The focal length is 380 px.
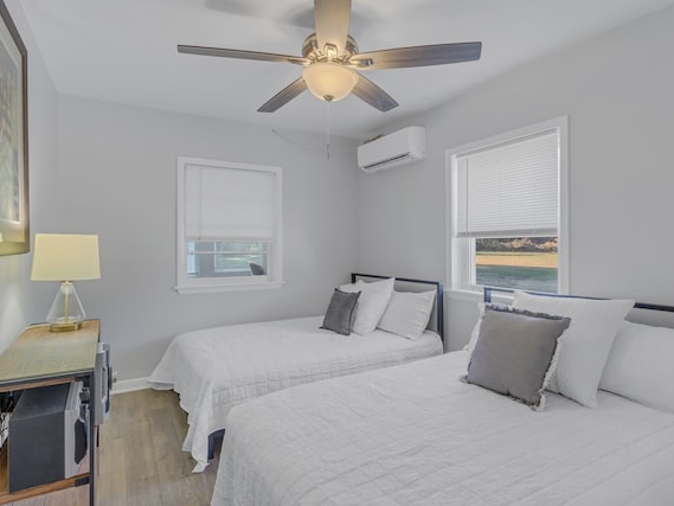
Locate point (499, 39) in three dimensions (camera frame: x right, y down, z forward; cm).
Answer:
(98, -129, 231)

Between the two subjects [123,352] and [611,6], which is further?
[123,352]

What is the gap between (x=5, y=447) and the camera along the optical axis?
1535mm

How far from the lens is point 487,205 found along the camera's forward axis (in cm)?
302

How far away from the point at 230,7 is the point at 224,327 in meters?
2.47

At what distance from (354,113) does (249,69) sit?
4.03ft

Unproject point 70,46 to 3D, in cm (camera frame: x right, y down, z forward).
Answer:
(-168, -130, 235)

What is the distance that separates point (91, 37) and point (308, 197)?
240cm

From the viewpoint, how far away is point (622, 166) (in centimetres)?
220

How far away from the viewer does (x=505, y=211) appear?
2.90m

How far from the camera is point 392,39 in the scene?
229 cm

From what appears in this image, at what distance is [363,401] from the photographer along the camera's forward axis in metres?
1.76

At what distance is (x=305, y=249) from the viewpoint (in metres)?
4.23

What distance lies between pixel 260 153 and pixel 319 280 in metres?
1.53

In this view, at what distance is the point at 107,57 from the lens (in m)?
2.48

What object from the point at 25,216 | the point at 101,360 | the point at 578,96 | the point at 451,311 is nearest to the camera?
the point at 101,360

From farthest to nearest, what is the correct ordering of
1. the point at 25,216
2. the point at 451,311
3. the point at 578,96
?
1. the point at 451,311
2. the point at 578,96
3. the point at 25,216

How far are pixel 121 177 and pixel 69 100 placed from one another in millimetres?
707

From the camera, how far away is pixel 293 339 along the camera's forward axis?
302 centimetres

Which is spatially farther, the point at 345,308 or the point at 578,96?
the point at 345,308

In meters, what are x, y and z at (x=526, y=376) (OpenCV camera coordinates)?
(0.87, 0.56, 1.75)

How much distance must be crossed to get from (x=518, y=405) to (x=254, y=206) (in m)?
3.03
